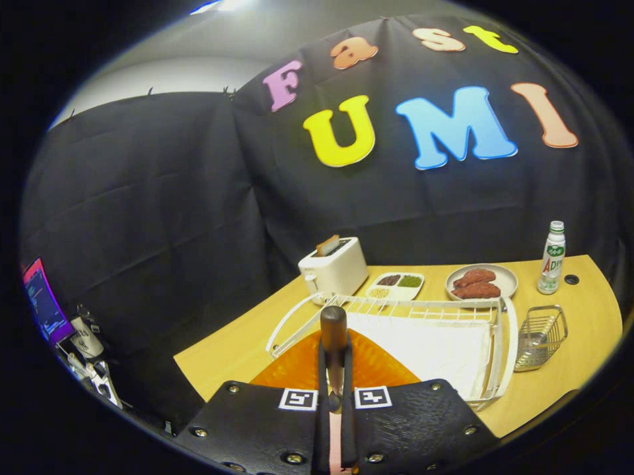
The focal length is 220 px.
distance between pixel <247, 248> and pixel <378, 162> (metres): 0.769
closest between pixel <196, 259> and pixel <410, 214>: pixel <410, 214>
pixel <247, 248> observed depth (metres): 1.070
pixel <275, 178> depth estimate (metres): 1.020
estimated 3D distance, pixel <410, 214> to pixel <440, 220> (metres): 0.112
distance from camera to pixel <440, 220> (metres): 0.643
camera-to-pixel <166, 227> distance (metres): 0.776
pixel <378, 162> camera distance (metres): 0.720
